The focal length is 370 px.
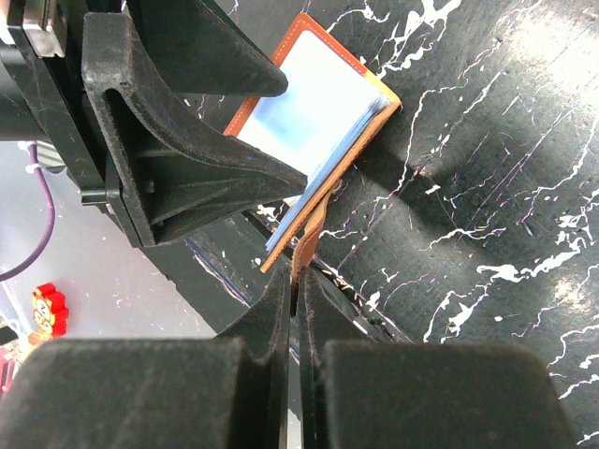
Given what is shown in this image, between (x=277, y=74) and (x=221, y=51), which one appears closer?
(x=221, y=51)

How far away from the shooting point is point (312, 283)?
4.79 inches

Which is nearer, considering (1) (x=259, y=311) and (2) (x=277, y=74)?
(1) (x=259, y=311)

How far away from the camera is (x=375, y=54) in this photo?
21.4 cm

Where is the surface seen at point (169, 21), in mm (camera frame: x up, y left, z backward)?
(94, 59, -165)

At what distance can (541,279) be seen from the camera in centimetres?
20.1

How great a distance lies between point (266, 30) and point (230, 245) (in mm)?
168

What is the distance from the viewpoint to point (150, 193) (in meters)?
0.146

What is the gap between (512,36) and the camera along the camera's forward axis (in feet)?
0.590

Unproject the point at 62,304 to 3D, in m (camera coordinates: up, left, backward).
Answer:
(-0.103, 0.320, -0.489)

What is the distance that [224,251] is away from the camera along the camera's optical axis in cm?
32.1

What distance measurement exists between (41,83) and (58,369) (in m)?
0.101

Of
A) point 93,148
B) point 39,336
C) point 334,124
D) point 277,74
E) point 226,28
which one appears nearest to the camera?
point 93,148

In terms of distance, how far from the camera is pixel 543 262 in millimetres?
198

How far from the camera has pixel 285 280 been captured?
12.6cm

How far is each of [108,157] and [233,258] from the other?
0.195m

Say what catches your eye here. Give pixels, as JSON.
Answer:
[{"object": "cover", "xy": [307, 245]}]
